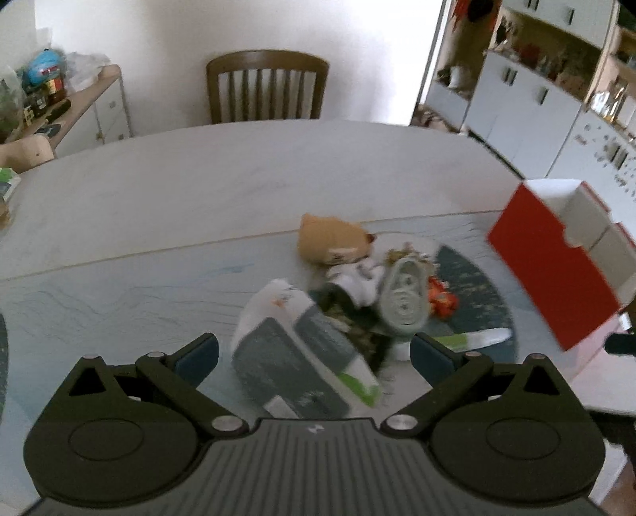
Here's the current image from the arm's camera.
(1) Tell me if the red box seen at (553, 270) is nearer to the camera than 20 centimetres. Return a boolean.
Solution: False
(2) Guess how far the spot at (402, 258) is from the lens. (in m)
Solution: 0.30 metres.
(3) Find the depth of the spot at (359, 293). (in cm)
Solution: 26 centimetres.
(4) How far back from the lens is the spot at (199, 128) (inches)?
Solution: 19 inches.
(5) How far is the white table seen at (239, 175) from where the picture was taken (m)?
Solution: 0.40 metres.
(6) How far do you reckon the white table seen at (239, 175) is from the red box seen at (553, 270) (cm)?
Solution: 44 centimetres.
